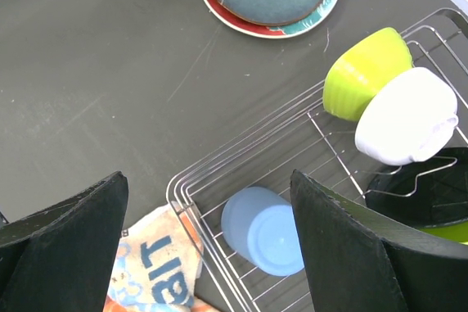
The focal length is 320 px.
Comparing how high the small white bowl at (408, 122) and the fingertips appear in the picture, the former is higher.
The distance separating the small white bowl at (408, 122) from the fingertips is 0.250 m.
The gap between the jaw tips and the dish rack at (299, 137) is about 0.325 m.
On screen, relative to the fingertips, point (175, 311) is lower.
